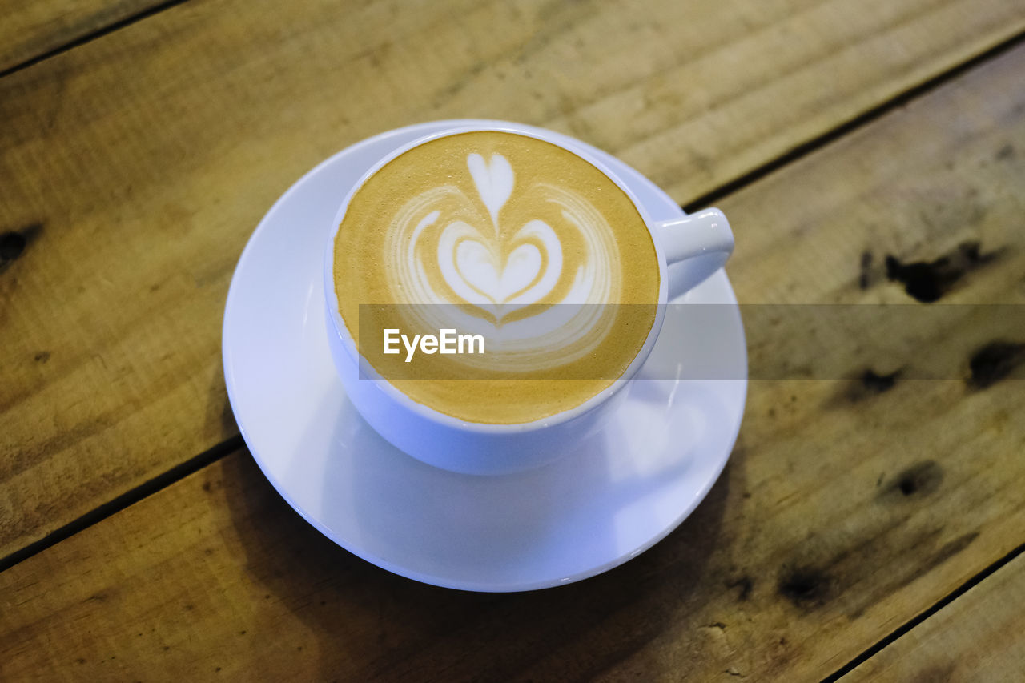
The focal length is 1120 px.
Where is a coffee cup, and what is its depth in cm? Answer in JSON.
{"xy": [502, 278], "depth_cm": 30.7}
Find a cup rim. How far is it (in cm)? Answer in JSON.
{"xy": [425, 409], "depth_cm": 28.4}
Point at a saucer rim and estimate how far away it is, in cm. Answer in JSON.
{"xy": [385, 562], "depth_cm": 30.5}
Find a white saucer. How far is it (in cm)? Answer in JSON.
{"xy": [445, 503], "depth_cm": 31.8}
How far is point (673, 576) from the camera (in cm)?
35.1
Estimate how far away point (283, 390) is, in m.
0.325
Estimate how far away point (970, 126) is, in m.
0.421
